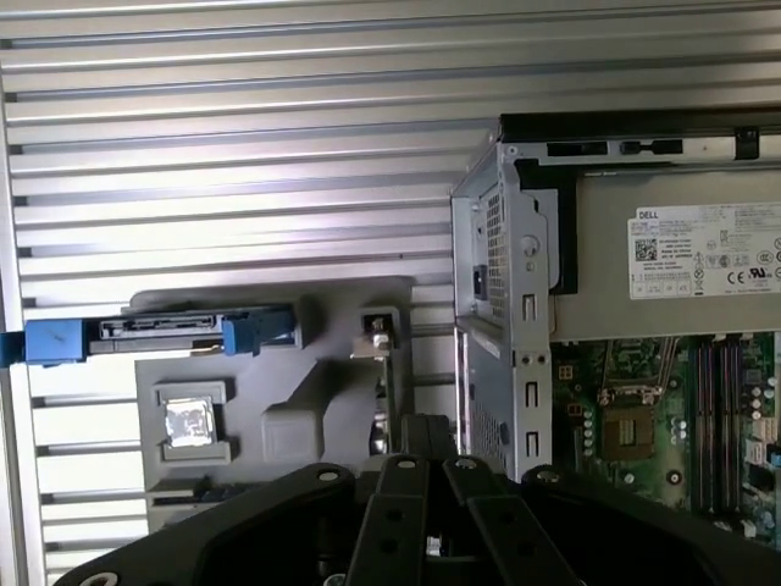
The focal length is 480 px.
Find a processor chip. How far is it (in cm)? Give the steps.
Pixel: (188, 415)
Edges: (166, 424), (214, 421)
Size in pixels = √((214 − 166)² + (424 − 421)²) = 48 px
True size ≈ 3.6 cm
Depth = focal length × true size / size in pixels = 480 × 3.6 / 48 = 36.0 cm
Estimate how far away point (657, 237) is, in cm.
22.3
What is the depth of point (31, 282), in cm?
37.8
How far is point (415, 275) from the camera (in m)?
0.379
